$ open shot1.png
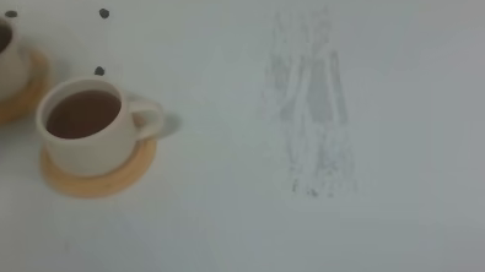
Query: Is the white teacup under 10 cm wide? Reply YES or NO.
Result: YES
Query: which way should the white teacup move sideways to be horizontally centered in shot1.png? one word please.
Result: right
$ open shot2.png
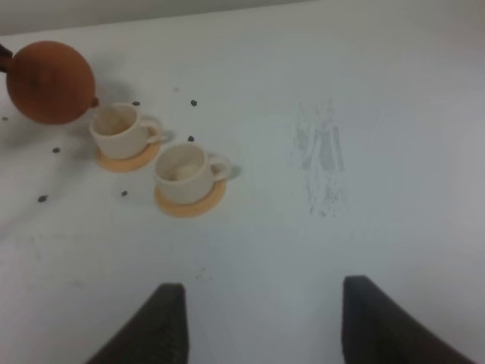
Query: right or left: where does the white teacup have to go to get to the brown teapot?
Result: left
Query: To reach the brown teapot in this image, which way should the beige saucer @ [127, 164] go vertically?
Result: up
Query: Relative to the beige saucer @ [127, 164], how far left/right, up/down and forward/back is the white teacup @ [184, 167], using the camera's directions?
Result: 6.6 cm to the right / 0.3 cm down / 2.6 cm back
